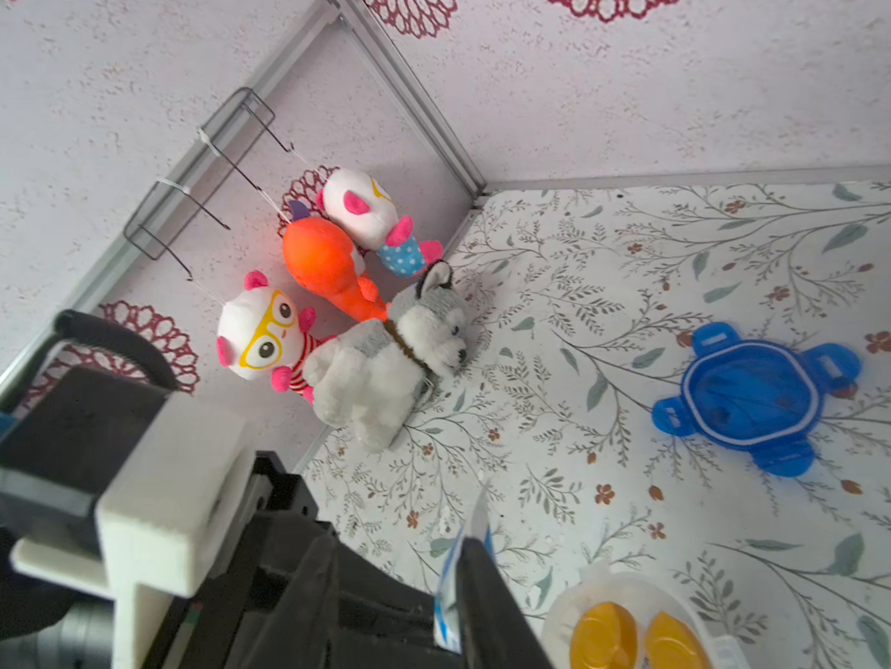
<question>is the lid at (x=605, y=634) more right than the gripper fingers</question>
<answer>yes</answer>
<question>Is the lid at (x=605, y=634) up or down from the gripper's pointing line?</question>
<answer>down</answer>
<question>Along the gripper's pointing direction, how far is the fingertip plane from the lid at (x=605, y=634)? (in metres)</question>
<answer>0.065 m</answer>
